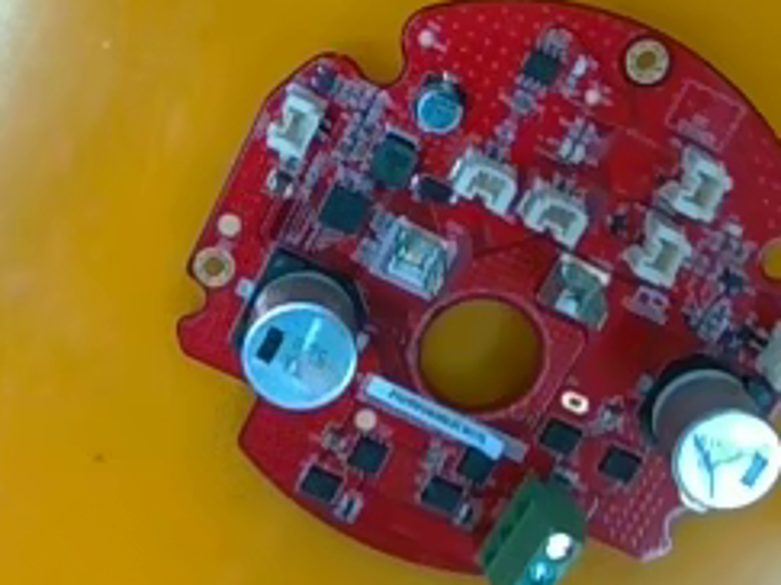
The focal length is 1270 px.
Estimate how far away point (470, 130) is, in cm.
18.1
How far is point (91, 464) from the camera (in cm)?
20.0
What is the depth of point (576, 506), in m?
0.20
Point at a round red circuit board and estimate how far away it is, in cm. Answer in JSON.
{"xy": [502, 278], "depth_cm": 18.8}
